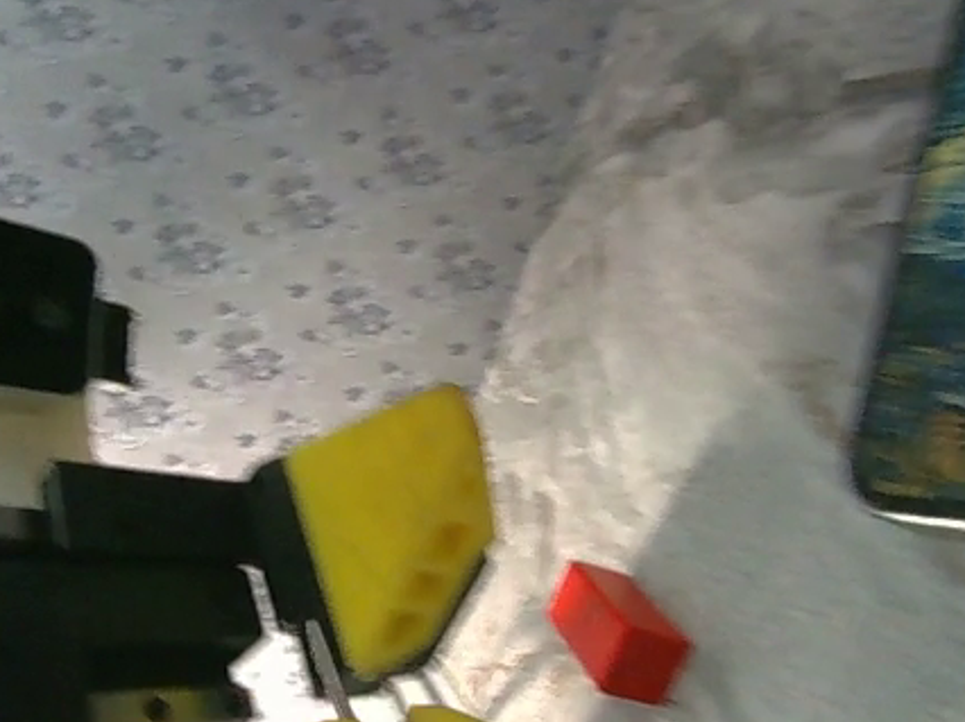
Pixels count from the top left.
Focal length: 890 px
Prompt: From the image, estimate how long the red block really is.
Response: 63 millimetres

